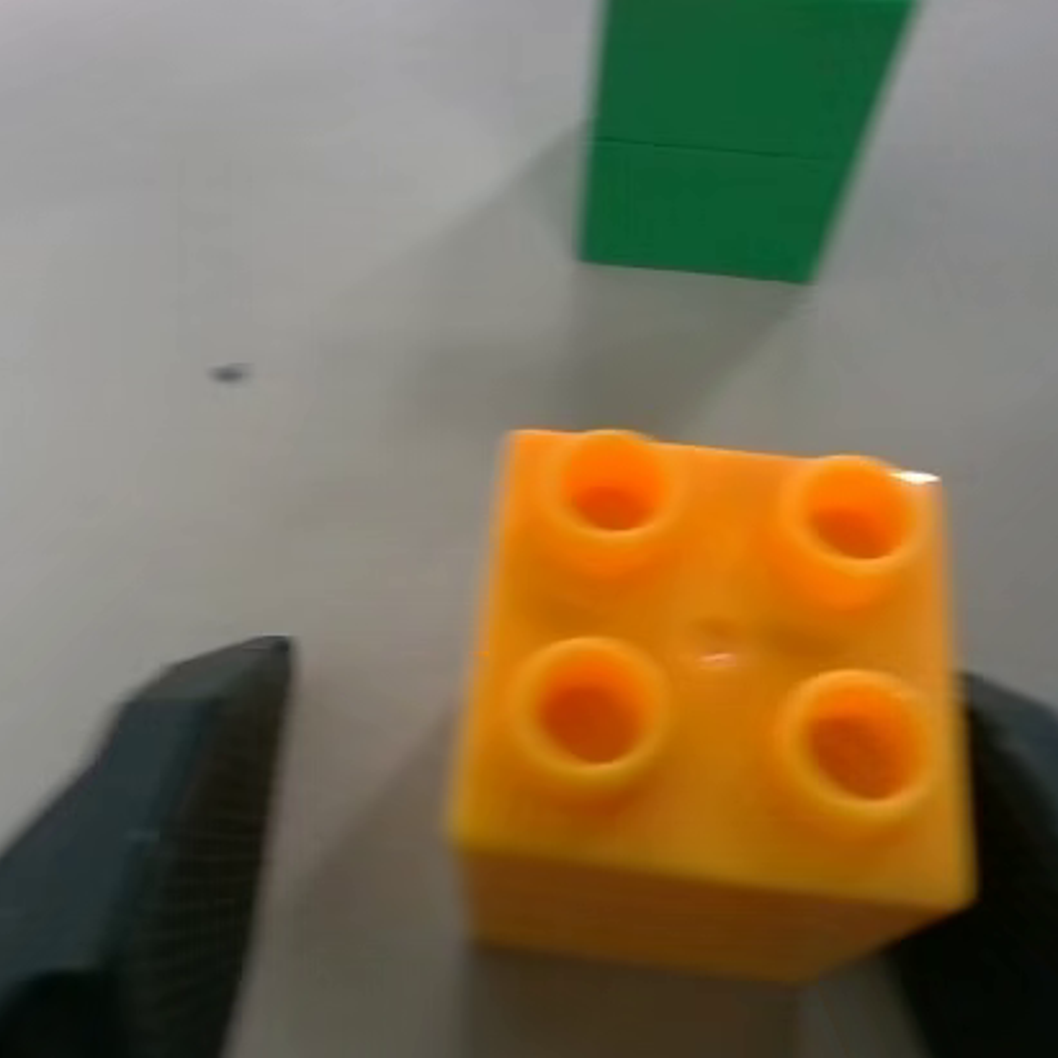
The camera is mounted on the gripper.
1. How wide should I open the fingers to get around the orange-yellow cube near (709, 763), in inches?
The orange-yellow cube near (709, 763) measures 1.4 inches across.
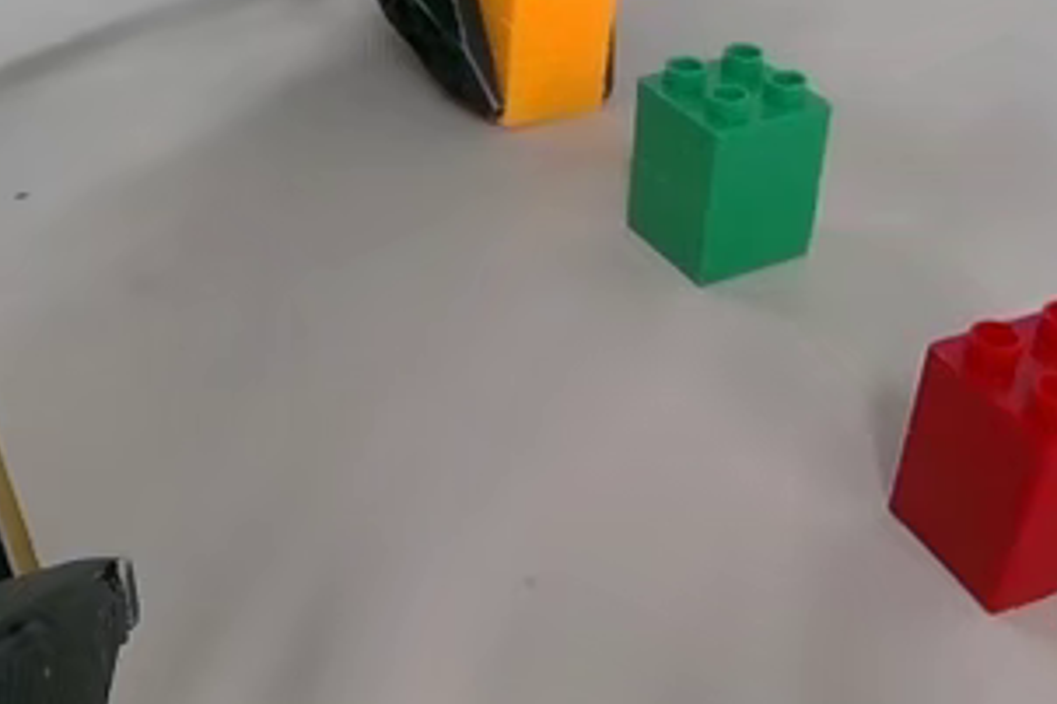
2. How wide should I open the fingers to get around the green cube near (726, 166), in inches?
The green cube near (726, 166) measures 1.6 inches across.
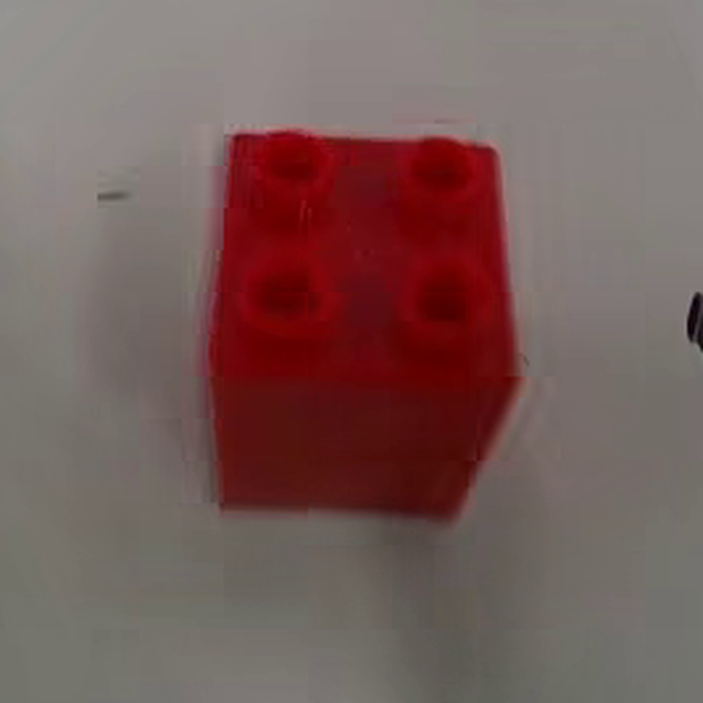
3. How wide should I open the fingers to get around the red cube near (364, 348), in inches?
The red cube near (364, 348) measures 1.1 inches across.
